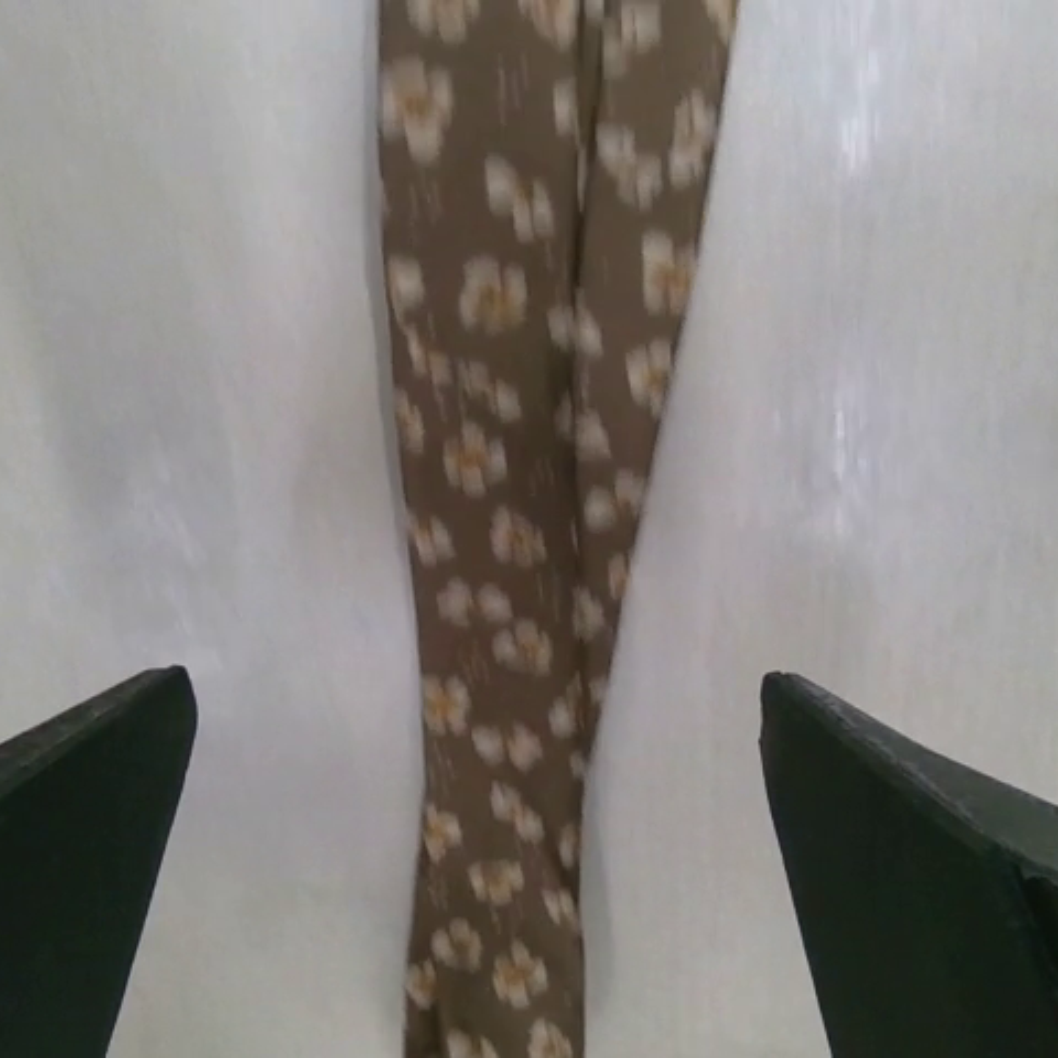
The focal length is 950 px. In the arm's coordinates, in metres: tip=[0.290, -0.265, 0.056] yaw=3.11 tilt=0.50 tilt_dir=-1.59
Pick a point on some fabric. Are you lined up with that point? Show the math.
Fabric: pixel (549, 93)
Going straight down, the gripper lands at: (482, 592)
Offset right in the image ≈ 0.011 m
Offset up in the image ≈ 0.088 m
Image right, in the arm's axes = (cos(yaw), sin(yaw)) = (cos(3.11), sin(3.11)) = (-1.000, 0.032)
Image up, in the arm's axes = (-sin(yaw), cos(yaw)) = (-0.032, -1.000)
Move = offset right * image right + offset up * image up = 0.011 * (-1.000, 0.032) + 0.088 * (-0.032, -1.000) = (-0.014, -0.088) m
New position = tip + move = (0.290, -0.265) + (-0.014, -0.088) = (0.276, -0.353) m
Distance to move = sqrt((-0.014)^2 + (-0.088)^2) = 0.089 m
Lined up (within 0.02 m)? 0.089 >= 0.02, so no
